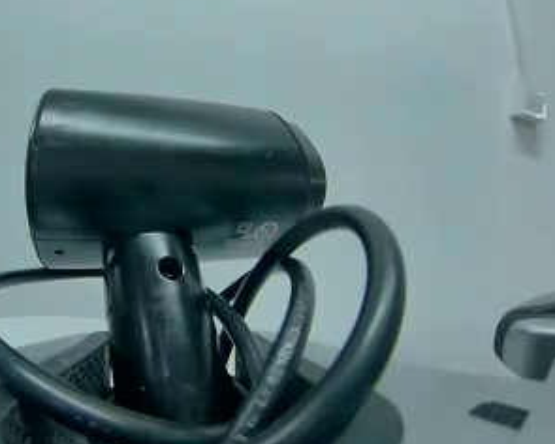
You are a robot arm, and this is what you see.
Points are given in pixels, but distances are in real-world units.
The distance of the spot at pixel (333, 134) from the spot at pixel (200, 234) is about 530 mm.
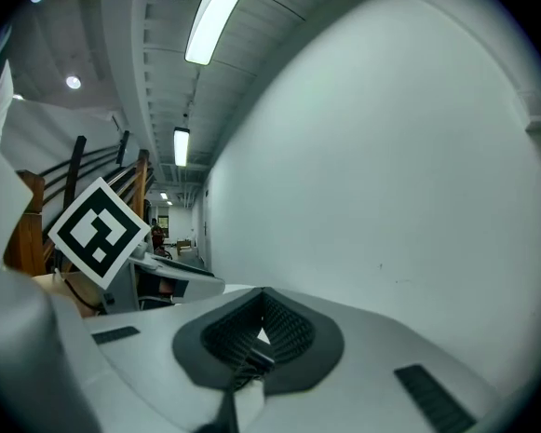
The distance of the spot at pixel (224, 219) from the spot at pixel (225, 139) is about 1266 mm.
